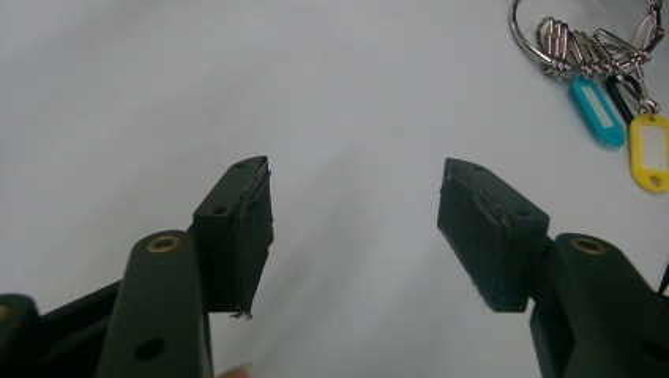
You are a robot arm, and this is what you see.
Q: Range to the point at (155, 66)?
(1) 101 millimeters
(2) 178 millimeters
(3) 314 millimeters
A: (2) 178 millimeters
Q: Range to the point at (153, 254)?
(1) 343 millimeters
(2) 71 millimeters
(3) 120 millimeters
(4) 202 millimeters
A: (2) 71 millimeters
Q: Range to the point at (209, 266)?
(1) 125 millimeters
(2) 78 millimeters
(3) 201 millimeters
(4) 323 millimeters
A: (2) 78 millimeters
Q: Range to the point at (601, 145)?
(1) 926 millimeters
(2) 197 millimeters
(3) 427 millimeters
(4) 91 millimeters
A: (2) 197 millimeters
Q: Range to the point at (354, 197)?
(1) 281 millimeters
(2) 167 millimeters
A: (2) 167 millimeters
